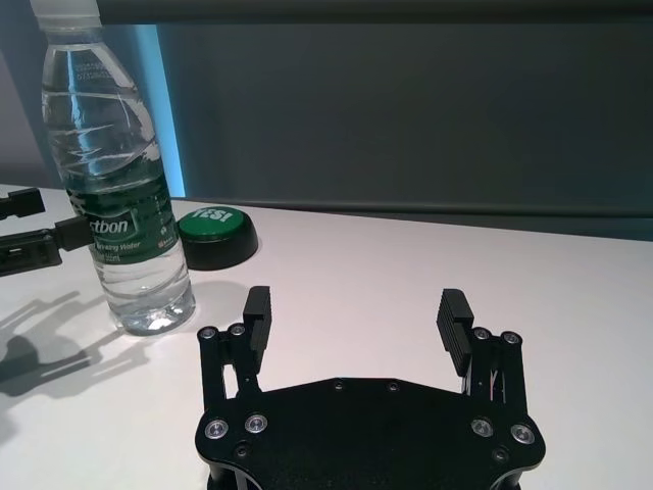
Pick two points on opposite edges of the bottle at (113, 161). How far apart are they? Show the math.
Actual size ≈ 5.9 cm
Opposite edges: (62, 176), (158, 149)
Size in pixels = sqrt((158 - 62)^2 + (176 - 149)^2) = 100 px
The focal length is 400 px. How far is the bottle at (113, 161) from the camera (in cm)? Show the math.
Distance from the camera = focal length * actual size / size in pixels = 400 * 5.9 / 100 = 23.6 cm
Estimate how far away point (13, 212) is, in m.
0.29
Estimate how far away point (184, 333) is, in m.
0.32
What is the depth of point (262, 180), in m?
0.85
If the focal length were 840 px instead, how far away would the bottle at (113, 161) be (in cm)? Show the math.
Distance from the camera = focal length * actual size / size in pixels = 840 * 5.9 / 100 = 49.6 cm
